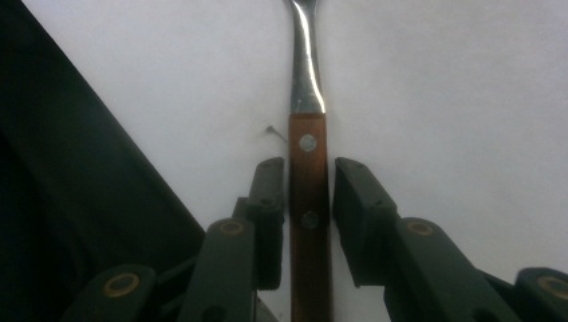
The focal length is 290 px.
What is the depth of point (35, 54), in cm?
12.3
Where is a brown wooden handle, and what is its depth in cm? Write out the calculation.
Pixel: (310, 256)
Edges: (290, 218), (328, 216)
Apparent size = sqrt((328 - 290)**2 + (218 - 216)**2) = 38 px
Real size ~ 1.2 cm
Depth = focal length * real size / apparent size = 290 * 1.2 / 38 = 9.2 cm
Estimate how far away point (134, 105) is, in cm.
11.7
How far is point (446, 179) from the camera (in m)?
0.109
